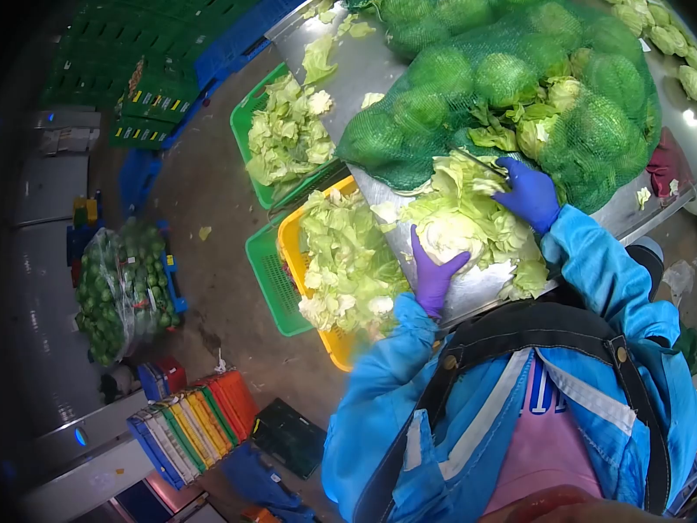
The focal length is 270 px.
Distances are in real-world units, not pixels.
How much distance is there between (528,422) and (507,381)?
0.143 ft

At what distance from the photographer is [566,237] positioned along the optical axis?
26.7 centimetres

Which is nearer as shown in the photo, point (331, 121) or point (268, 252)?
point (331, 121)

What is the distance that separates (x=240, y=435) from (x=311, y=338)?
1.063m

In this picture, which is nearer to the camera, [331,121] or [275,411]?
[331,121]

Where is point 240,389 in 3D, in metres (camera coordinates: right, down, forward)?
(-0.869, 0.986, 1.823)

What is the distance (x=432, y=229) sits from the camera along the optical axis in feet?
1.422

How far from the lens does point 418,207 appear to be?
1.727 ft

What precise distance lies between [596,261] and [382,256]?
0.515 meters

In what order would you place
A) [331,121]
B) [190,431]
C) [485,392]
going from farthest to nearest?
[190,431]
[331,121]
[485,392]

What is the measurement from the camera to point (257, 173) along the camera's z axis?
931mm

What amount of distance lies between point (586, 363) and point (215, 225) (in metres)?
2.018

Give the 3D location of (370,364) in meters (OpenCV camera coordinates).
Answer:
(0.032, 0.157, 0.388)

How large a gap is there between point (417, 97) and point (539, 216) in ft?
0.945

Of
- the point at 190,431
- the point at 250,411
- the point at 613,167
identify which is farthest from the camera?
the point at 250,411

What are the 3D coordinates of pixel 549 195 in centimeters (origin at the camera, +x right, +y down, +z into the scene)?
(28.0, -9.8, 29.3)

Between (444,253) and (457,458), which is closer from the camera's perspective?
(457,458)

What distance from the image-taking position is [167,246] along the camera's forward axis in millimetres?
2015

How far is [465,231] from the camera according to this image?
1.312 ft

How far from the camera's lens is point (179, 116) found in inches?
60.72

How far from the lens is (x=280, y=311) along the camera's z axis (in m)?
1.346

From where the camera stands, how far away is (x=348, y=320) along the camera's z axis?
90.7 cm

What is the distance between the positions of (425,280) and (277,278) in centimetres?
109.8
